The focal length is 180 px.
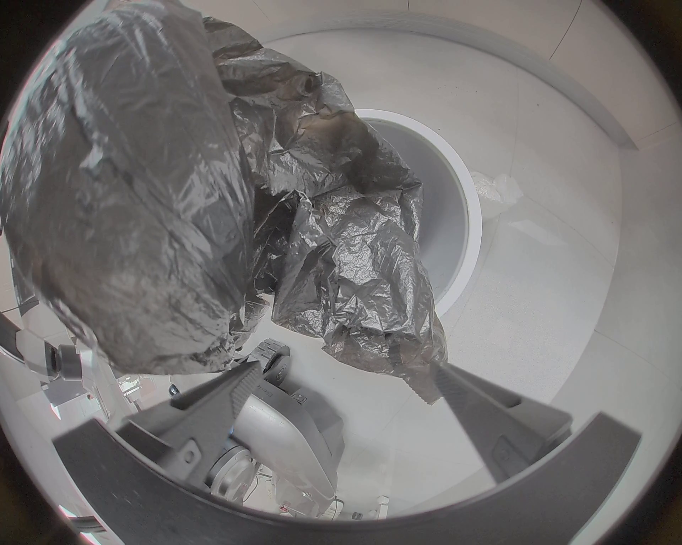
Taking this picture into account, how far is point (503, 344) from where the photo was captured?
0.328m

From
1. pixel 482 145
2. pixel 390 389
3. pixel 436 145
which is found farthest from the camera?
pixel 390 389

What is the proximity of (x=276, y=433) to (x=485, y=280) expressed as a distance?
0.508 meters

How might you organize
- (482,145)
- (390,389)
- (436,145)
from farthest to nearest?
(390,389)
(482,145)
(436,145)

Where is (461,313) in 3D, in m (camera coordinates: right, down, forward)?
(0.263, 0.087, 0.354)

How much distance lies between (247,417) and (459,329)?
468mm

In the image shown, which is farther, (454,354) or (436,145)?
(454,354)

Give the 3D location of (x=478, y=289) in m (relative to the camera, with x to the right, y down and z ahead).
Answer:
(0.296, 0.035, 0.338)

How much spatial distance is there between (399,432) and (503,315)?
0.430m

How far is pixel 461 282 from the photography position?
135mm

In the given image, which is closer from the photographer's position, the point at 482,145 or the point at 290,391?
the point at 482,145

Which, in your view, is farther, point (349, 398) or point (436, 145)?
point (349, 398)

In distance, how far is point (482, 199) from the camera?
0.240 meters

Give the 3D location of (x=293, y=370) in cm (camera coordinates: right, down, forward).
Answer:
(-13.9, 28.2, 48.5)

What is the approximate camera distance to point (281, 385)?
1.582ft

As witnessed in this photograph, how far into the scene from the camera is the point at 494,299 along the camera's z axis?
0.328 m

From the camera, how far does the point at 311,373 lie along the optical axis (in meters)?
0.474

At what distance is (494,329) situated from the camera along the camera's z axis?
0.333 meters

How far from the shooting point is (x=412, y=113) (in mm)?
323

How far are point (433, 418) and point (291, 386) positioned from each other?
41.7 centimetres

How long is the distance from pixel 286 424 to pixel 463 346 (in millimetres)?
401

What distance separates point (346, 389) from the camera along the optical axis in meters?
0.453

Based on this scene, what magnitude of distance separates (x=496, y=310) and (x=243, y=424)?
56.6 cm
